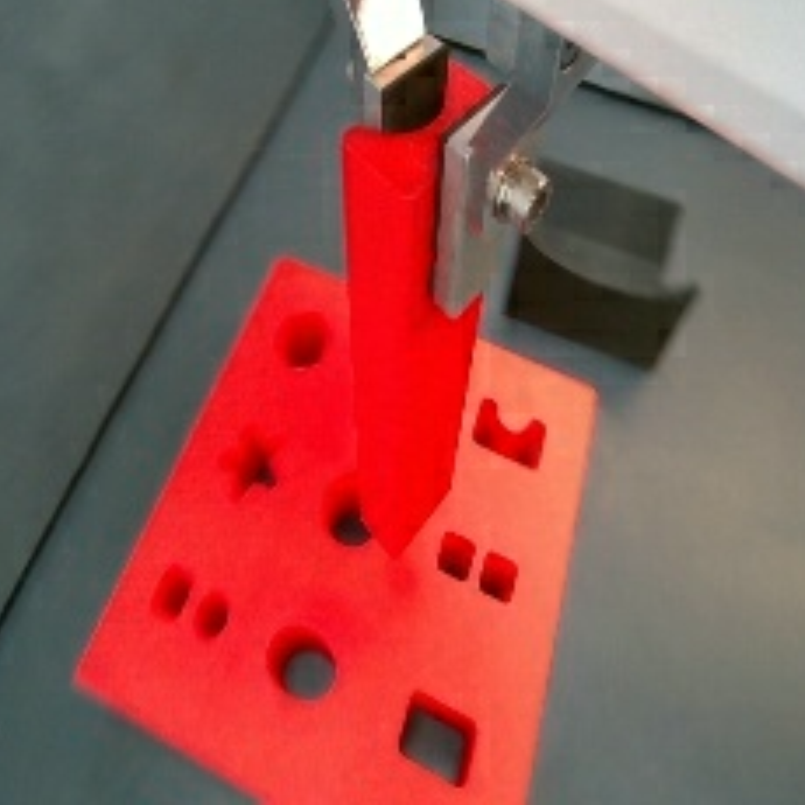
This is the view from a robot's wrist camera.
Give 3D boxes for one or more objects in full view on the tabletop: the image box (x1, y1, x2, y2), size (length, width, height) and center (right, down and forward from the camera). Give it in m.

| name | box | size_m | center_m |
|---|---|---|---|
| black plastic part | [508, 164, 696, 368] | [0.113, 0.107, 0.062] | [0.153, -0.096, 0.418] |

